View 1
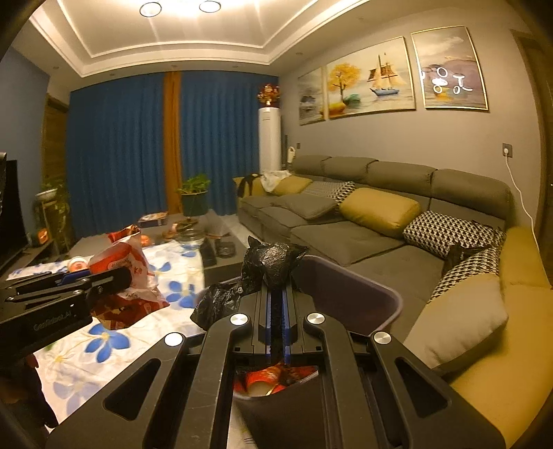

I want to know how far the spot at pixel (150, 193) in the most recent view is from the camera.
275 centimeters
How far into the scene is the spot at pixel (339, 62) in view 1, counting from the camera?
188 centimeters
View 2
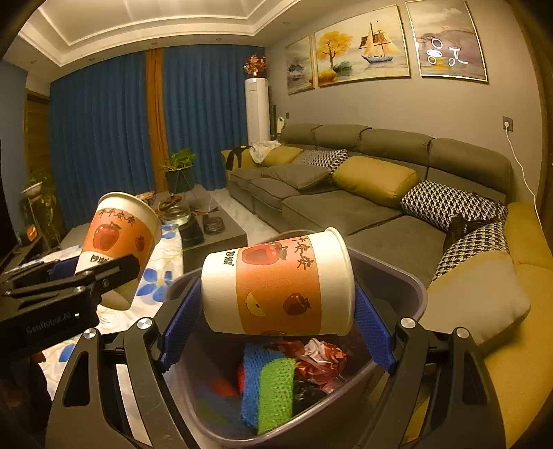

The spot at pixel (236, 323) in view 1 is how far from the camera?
7 centimeters
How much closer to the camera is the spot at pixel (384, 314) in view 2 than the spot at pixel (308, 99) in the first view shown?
250 centimeters
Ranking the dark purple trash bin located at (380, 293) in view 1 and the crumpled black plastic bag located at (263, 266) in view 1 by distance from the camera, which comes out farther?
the dark purple trash bin
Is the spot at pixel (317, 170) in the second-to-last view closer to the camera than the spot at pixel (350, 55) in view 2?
no
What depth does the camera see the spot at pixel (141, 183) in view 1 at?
265 centimeters
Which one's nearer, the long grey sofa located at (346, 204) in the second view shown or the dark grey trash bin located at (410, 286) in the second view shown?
the dark grey trash bin
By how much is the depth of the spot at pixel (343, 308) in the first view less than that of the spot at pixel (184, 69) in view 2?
197 centimeters
